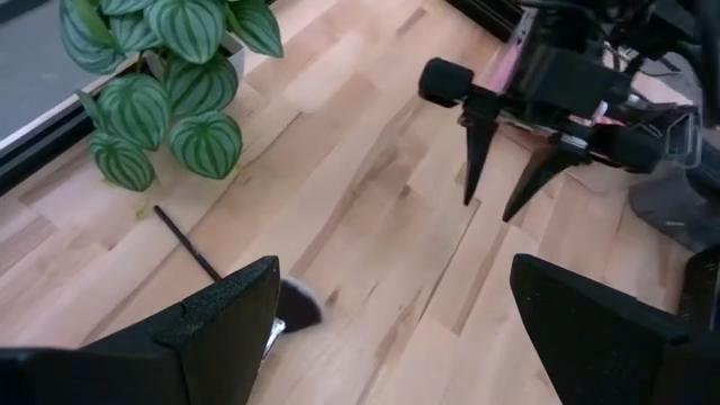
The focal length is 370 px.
Does the plant at 146,107 lie within pixel columns 0 to width / 2? Yes
Measuring distance in pixels from the image's bottom edge, which of the plant at 146,107 or the brush at 298,311 is farther? The plant
Pushing the plant at 146,107 over toward the brush at 298,311: right or left, camera view? Right
